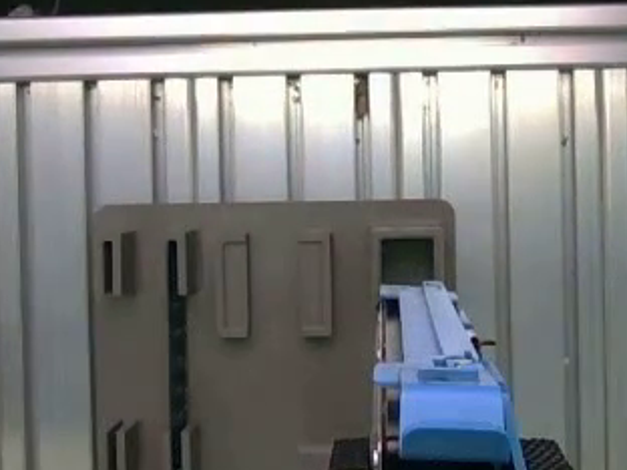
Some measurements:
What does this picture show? It shows a light-blue part in front of a slotted grey-brown panel, with a ridged metallic surface behind.
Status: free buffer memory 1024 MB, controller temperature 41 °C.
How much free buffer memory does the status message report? The free buffer memory is 1024 MB.
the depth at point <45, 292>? 19.2 inches
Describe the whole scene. A grey-brown panel with rounded corners, slots and raised rectangular ribs sits against a ribbed, silvery metal surface. A long light-blue part reaches up from the lower right towards a square opening in the panel. The area along the very top is dark.
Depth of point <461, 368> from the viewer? 6.2 inches
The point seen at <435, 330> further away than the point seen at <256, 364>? no
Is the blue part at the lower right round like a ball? No, it's long and angular.
